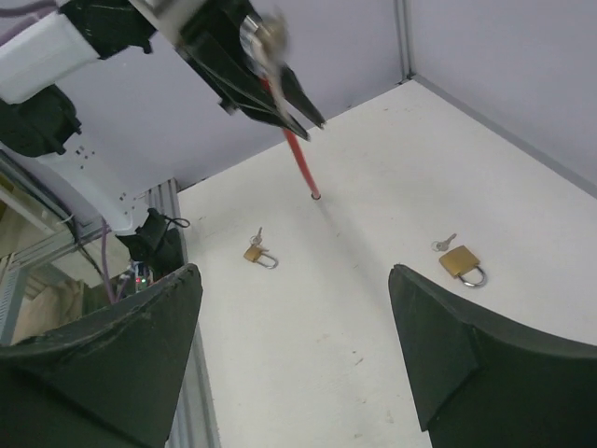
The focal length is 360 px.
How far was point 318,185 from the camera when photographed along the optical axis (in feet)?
2.658

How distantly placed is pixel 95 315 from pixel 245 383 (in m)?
0.528

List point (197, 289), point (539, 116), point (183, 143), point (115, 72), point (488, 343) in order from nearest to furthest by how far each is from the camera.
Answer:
point (488, 343) → point (197, 289) → point (539, 116) → point (115, 72) → point (183, 143)

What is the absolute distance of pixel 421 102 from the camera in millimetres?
895

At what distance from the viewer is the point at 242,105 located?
1.126ft

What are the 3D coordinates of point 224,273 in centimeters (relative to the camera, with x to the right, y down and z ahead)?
(-15.1, 9.4, 72.5)

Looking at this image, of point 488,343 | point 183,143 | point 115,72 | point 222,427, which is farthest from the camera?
point 183,143

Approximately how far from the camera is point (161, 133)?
3.024 feet

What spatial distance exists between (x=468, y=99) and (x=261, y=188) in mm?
522

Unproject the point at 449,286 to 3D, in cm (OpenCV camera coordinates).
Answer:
(23.5, 9.4, 56.9)

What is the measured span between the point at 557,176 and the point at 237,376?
2.132 ft

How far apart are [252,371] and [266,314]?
9.9cm

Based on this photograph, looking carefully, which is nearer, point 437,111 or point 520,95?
point 520,95

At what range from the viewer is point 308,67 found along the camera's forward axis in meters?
0.935

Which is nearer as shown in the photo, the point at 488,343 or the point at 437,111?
the point at 488,343

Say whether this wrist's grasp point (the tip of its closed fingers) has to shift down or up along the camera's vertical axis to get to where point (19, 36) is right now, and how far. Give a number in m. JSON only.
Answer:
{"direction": "up", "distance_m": 0.233}

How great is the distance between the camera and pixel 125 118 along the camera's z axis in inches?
34.12

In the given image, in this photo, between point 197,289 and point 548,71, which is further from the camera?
point 548,71

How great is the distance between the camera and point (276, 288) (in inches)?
26.15

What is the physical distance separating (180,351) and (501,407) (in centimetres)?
9.5

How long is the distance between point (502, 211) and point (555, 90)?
0.219m

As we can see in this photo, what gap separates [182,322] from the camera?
0.398 feet

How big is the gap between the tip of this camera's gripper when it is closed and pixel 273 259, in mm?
563

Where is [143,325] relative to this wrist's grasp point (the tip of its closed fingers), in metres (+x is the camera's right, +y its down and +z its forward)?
(-0.038, 0.007, -0.058)

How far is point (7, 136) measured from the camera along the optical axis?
0.496m

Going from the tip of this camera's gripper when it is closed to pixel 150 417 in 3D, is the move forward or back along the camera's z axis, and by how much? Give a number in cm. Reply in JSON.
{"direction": "back", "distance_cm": 5.3}

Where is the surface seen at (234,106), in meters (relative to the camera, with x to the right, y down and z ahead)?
(-0.064, -0.117, 0.354)
